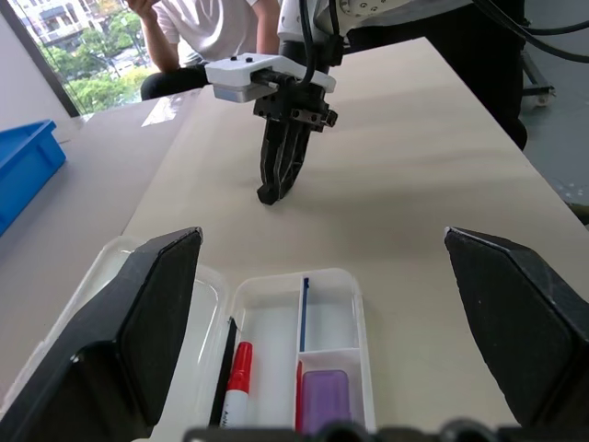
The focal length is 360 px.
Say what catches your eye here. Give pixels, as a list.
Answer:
- window [84,64]
- person [213,28]

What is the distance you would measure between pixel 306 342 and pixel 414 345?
6.5 centimetres

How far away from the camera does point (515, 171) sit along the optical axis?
30.0cm

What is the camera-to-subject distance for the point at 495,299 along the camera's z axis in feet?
0.260

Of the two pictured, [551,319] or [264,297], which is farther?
[264,297]

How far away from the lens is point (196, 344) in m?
0.245

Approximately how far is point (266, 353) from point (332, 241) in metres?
0.103

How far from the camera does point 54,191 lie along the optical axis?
0.506 m

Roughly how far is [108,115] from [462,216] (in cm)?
67.7

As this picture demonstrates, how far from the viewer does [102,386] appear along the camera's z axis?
0.199ft

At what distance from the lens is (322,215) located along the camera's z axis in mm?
318

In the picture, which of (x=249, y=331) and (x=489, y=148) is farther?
(x=489, y=148)

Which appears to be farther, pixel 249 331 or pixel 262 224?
pixel 262 224

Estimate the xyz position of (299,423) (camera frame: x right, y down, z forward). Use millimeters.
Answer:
(3, 103, 186)

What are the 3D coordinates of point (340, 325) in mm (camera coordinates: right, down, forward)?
(29, 66, 232)

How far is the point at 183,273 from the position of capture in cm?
8.9

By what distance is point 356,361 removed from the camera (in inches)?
8.33

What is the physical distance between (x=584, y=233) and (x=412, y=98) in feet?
0.862
